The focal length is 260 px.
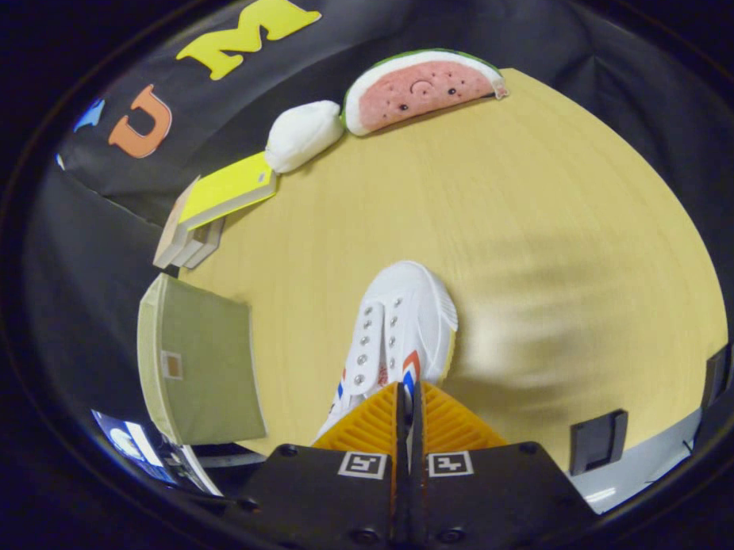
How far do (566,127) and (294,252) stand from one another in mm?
471

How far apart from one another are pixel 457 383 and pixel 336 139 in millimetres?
504

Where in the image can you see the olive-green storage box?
[201, 368]

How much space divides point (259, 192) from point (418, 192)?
34.7cm

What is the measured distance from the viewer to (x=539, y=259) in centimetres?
19.9

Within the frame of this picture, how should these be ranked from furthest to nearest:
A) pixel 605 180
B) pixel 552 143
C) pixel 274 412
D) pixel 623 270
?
pixel 274 412 → pixel 552 143 → pixel 605 180 → pixel 623 270

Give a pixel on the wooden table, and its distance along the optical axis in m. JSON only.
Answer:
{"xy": [530, 226], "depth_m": 0.214}

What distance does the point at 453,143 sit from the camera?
1.034 feet

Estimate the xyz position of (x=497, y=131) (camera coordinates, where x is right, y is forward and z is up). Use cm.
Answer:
(17.9, 28.2, 24.8)

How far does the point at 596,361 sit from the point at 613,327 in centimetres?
3.9

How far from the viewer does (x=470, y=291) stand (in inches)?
8.97

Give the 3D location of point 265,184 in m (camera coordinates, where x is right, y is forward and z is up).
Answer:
(-0.217, 0.467, 0.211)

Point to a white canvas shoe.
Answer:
(403, 321)

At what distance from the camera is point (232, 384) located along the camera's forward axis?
30.8 centimetres

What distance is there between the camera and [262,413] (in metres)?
0.326

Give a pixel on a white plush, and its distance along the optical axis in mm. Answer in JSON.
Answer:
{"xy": [304, 135], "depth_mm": 393}

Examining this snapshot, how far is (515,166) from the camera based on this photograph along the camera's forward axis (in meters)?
0.246

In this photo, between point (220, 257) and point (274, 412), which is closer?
point (274, 412)

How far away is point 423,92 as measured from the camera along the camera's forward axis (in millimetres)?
302

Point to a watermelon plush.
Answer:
(419,87)

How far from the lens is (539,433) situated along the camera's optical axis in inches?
5.55

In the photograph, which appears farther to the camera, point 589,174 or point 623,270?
point 589,174
